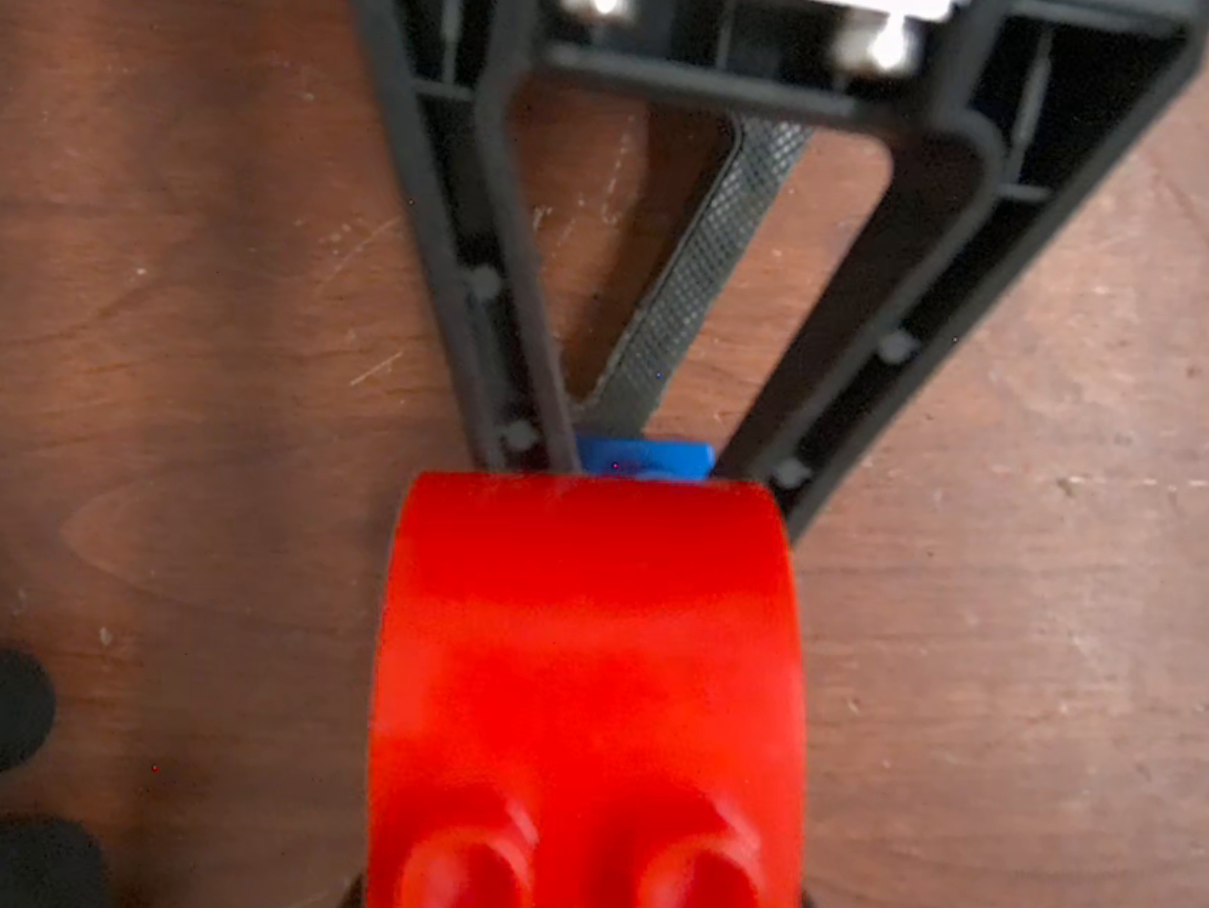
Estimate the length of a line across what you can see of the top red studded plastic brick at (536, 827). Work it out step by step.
Physical size ≈ 3.2 cm
Opposite edges: (369, 823), (804, 835)
Size in pixels = √((804 − 369)² + (835 − 823)²) = 435 px
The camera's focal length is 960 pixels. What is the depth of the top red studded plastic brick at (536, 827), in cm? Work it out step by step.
Depth = focal length × physical size ÷ size in pixels = 960 × 3.2 ÷ 435 = 7.1 cm
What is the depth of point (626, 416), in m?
0.163
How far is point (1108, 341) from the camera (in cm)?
16.3
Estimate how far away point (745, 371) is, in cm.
16.6
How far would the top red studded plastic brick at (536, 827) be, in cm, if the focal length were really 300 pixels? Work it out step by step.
Depth = focal length × physical size ÷ size in pixels = 300 × 3.2 ÷ 435 = 2.2 cm
